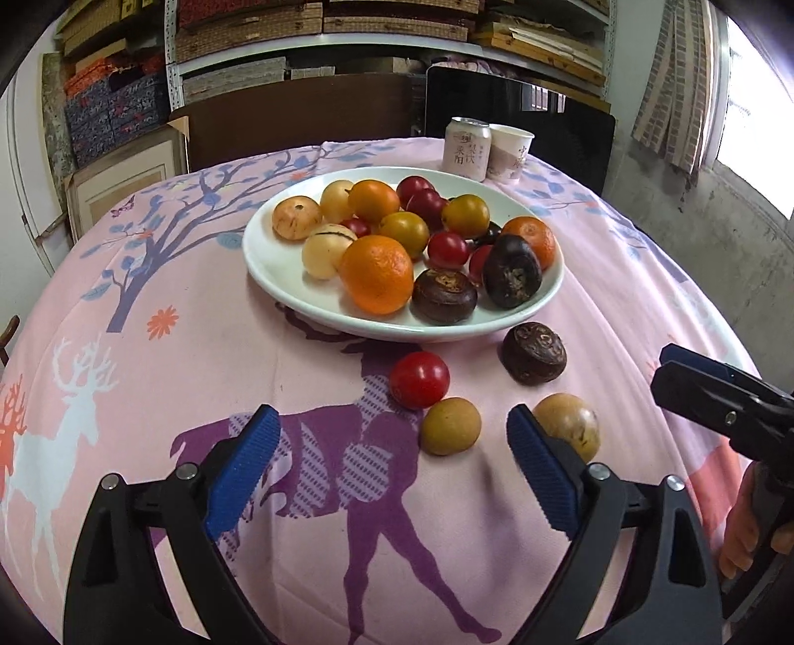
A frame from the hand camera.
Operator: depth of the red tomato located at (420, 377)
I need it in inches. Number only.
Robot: 5.6
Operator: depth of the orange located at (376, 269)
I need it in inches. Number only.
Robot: 6.4
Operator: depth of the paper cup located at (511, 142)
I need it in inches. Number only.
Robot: 13.6
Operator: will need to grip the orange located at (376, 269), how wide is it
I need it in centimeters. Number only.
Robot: 4.0
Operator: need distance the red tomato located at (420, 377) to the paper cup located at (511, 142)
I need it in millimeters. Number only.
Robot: 380
